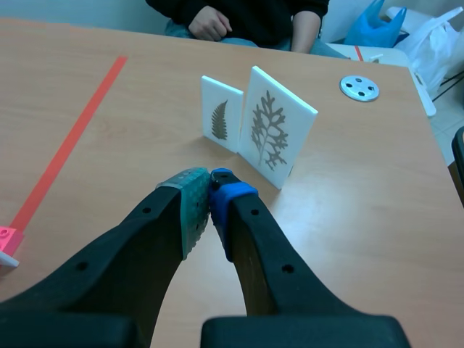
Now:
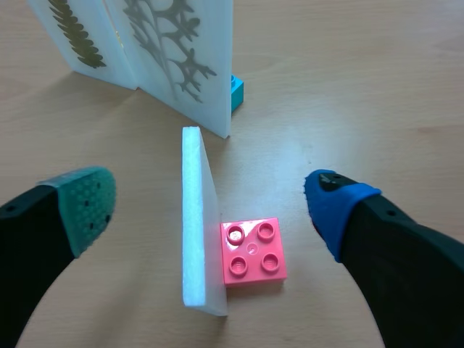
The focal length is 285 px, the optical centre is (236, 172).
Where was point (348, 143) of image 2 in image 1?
[339, 205]
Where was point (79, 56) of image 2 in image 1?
[213, 132]
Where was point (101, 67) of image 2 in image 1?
[223, 139]
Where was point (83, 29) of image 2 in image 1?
[225, 124]
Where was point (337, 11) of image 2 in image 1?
[349, 132]
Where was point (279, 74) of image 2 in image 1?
[311, 162]
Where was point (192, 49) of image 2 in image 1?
[279, 151]
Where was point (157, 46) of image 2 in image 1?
[261, 143]
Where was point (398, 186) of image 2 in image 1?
[359, 231]
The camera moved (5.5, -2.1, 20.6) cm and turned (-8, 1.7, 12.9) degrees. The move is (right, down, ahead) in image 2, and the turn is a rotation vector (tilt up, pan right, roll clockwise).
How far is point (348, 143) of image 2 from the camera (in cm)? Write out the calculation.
Same point in image 1: (339, 205)
Lens distortion: small
With the camera's turn undone = (339, 205) rotated by (8, -1.7, -12.9) degrees = (330, 143)
Disparity in x = 330 - 348 = -18 px
Pixels from centre = 330 - 236 = 94 px
Depth = (focal length · move right - pixels from centre · move ahead) / disparity = (285 · 5.5 - 94 · 20.6) / (-18) = (1567.5 - 1936.4) / (-18) = -368.9 / (-18) = 20.5 cm
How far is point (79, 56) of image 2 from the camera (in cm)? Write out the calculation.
Same point in image 1: (213, 132)
Lens distortion: small
With the camera's turn undone = (213, 132) rotated by (8, -1.7, -12.9) degrees = (191, 98)
Disparity in x = 191 - 79 = 112 px
Pixels from centre = 191 - 236 = -45 px
Depth = (focal length · move right - pixels from centre · move ahead) / disparity = (285 · 5.5 - (-45) · 20.6) / 112 = (1567.5 - (-927)) / 112 = 2494.5 / 112 = 22.3 cm
